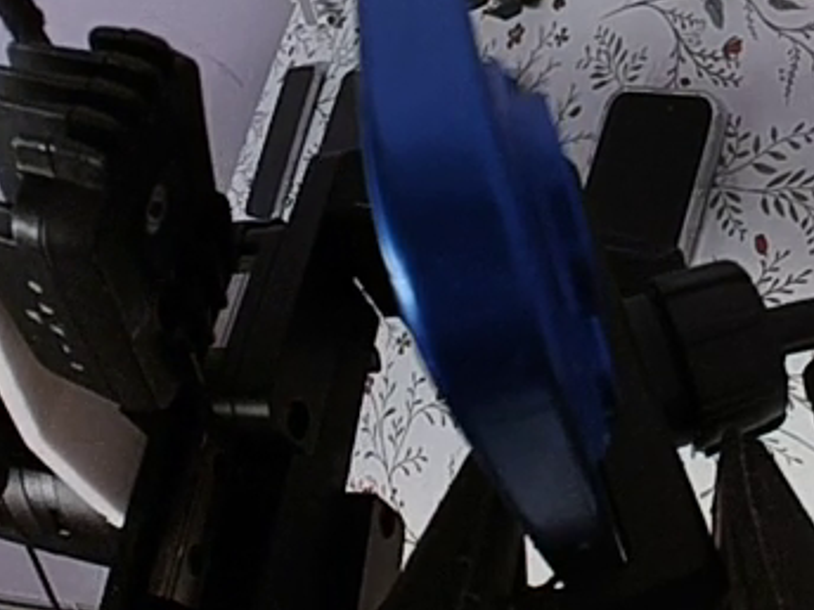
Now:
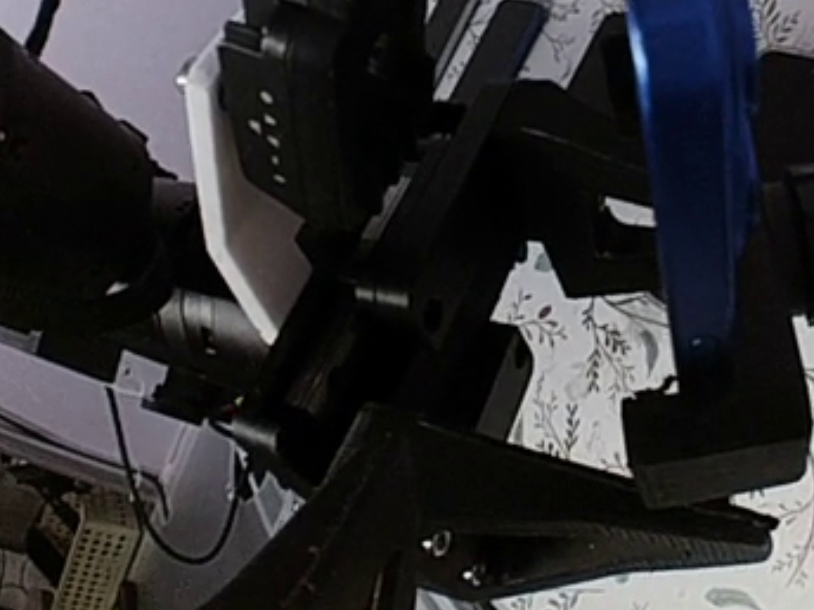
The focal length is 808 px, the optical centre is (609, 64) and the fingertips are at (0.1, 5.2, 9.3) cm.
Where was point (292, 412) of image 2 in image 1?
[158, 606]
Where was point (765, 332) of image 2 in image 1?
[651, 496]
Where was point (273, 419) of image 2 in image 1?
out of view
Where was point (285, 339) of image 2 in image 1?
[133, 519]
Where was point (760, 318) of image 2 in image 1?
[641, 479]
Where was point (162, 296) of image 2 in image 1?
[0, 480]
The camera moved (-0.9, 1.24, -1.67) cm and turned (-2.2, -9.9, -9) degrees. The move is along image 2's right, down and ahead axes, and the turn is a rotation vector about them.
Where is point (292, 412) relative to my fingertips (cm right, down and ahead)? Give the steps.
Match in image 1: (158, 606)
Lens distortion: too large to triangulate
Depth ≈ 13.6 cm
Right of the camera ≈ -6.0 cm
Down from the camera ≈ 6.6 cm
From the fingertips = (right, down, depth) − fingertips = (-6.0, 6.6, 13.6) − (0.1, 5.2, 9.3) = (-6.1, 1.4, 4.3) cm
Would closing now pinch that exact spot? no
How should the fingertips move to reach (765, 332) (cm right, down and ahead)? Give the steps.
Match in image 1: (651, 496)
Lens distortion: too large to triangulate
Depth ≈ 10.1 cm
Right of the camera ≈ 2.1 cm
Down from the camera ≈ 3.5 cm
From the fingertips = (right, down, depth) − fingertips = (2.1, 3.5, 10.1) − (0.1, 5.2, 9.3) = (2.0, -1.7, 0.8) cm
Would closing now pinch that exact spot? maybe
